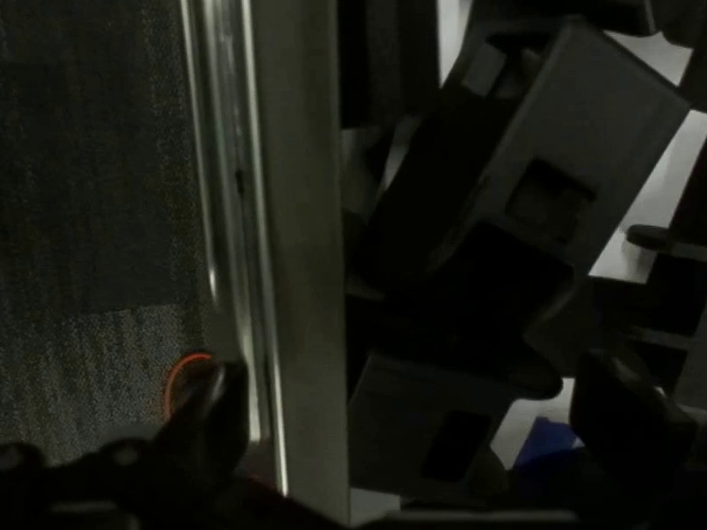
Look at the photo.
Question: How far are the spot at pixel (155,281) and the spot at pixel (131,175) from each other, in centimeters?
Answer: My estimate is 15.8 cm.

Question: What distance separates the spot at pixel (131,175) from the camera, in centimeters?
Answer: That's 85.0 cm.

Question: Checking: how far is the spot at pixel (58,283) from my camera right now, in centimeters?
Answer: I'd say 86.0 cm.

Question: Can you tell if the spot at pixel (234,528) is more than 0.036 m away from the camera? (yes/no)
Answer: Yes.

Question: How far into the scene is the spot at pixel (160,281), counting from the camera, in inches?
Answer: Roughly 35.9 in from the viewpoint.

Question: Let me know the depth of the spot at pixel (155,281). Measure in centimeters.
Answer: I'd estimate 91.0 cm.

